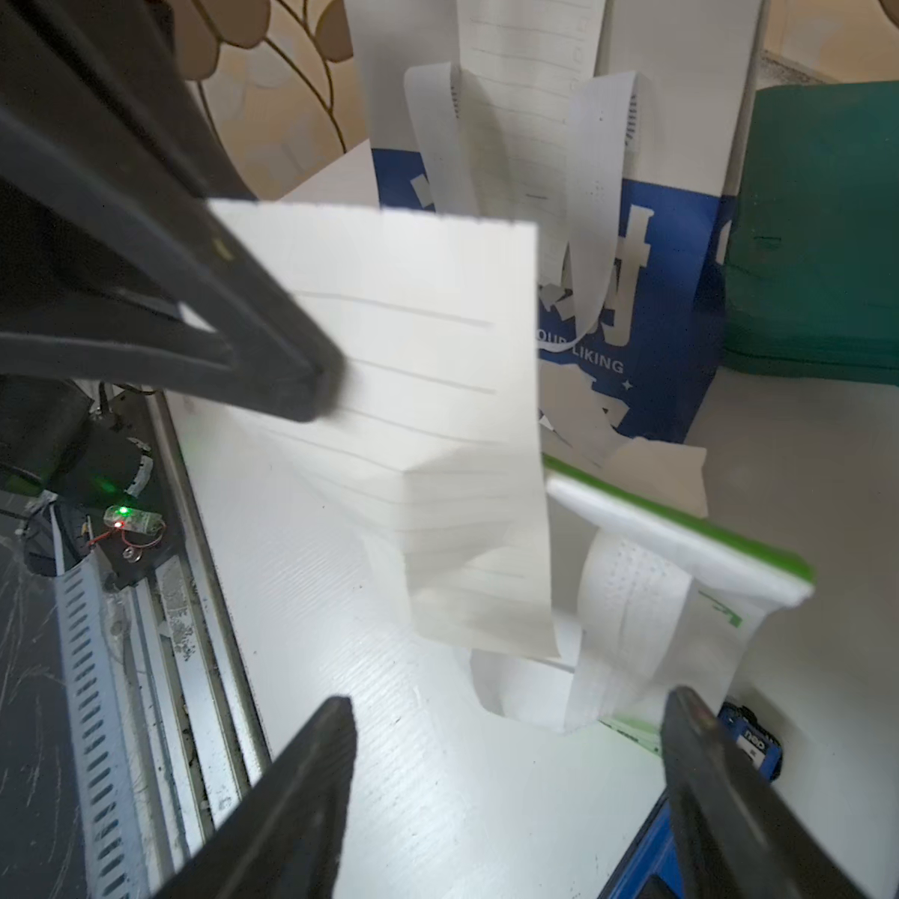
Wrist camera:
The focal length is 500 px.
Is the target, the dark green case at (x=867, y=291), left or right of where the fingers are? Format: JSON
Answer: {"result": "right"}
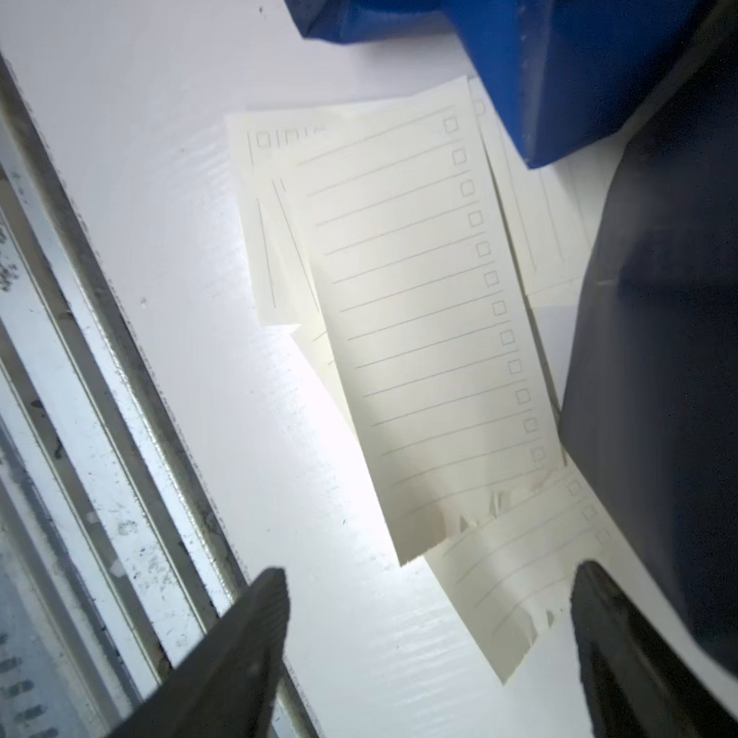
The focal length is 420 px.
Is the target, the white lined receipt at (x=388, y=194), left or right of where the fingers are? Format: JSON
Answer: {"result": "left"}
